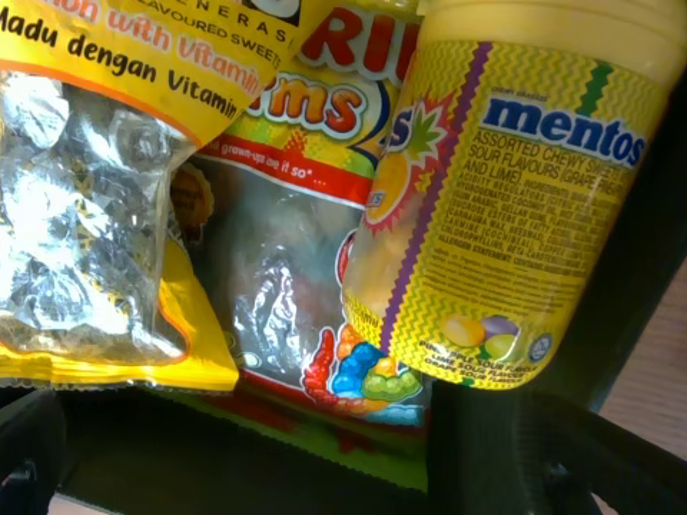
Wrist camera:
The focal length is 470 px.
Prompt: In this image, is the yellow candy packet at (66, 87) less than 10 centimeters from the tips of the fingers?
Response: Yep.

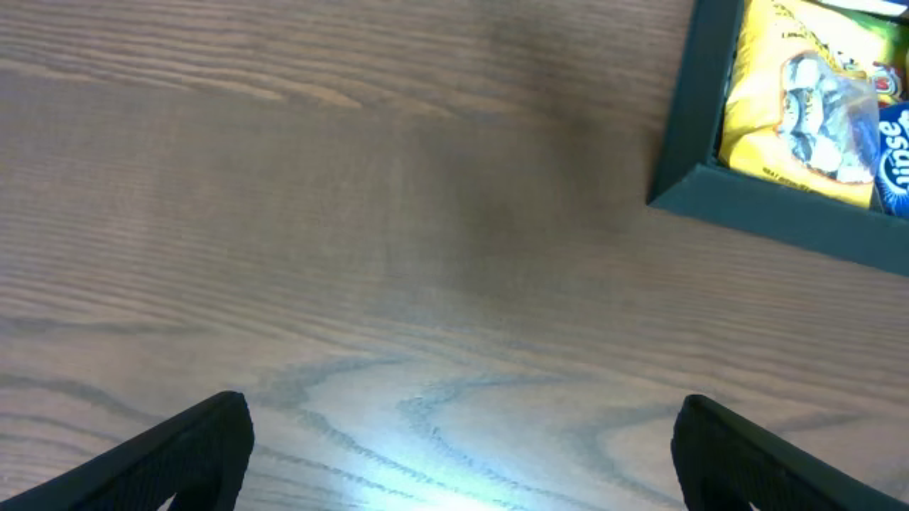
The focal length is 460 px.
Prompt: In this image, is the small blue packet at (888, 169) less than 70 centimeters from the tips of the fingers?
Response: Yep.

